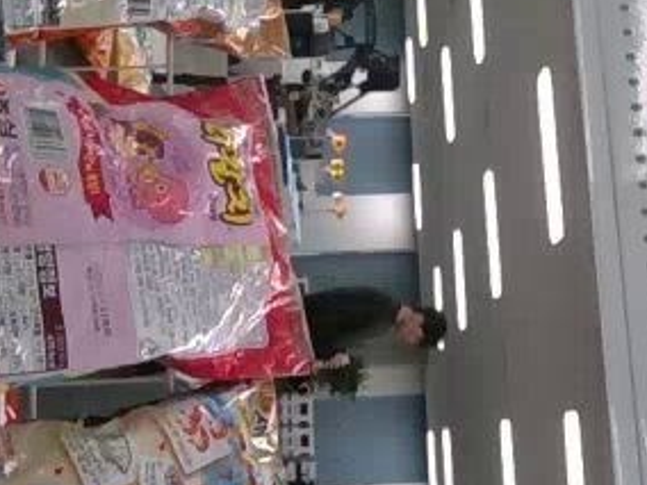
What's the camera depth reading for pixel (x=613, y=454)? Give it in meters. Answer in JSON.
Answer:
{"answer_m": 0.485}
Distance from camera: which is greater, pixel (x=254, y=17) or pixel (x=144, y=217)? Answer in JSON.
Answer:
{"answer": "pixel (x=254, y=17)"}
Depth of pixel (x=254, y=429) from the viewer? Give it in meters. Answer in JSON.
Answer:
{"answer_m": 0.479}
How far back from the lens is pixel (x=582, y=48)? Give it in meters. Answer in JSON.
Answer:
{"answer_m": 0.537}
